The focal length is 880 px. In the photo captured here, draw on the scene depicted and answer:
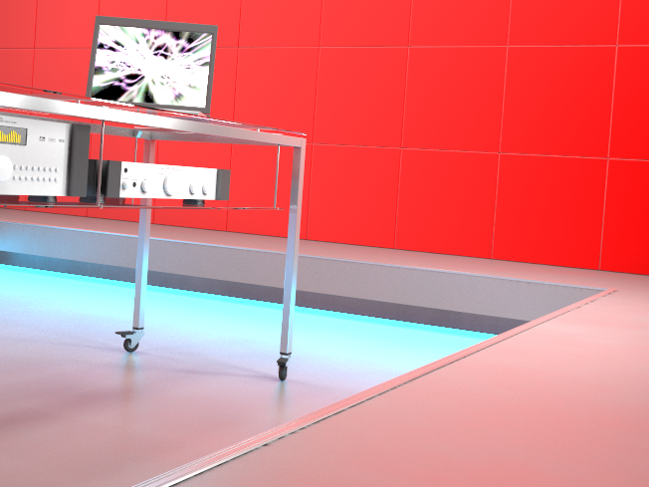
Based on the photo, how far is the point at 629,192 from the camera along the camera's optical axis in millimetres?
3817

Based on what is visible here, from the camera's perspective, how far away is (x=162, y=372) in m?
2.48

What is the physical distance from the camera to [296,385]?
2423mm

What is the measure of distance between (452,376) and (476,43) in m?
2.94

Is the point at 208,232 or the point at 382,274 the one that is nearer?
the point at 382,274

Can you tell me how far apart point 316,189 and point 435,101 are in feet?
2.56

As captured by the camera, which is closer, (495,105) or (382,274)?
(382,274)

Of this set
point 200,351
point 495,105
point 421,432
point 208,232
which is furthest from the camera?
point 208,232

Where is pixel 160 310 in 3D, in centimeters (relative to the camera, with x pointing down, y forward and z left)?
(27, 358, 65)

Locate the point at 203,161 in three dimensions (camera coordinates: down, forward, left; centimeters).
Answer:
(-45, 489, 67)

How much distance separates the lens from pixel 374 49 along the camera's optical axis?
172 inches

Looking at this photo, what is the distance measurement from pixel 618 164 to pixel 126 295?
88.2 inches

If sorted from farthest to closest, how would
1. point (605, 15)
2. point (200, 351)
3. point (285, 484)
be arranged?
point (605, 15), point (200, 351), point (285, 484)

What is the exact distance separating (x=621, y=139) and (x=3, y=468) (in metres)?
3.01

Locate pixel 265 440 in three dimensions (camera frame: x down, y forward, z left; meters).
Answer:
(0.23, 1.04, 0.07)

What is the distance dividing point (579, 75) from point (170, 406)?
259cm

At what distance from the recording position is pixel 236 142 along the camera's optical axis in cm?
254

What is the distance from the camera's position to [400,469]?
978 millimetres

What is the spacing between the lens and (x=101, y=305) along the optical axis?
11.8ft

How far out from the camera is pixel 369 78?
14.4 ft

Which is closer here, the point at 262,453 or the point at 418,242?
the point at 262,453

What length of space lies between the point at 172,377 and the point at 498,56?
94.5 inches

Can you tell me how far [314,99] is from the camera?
4.55m
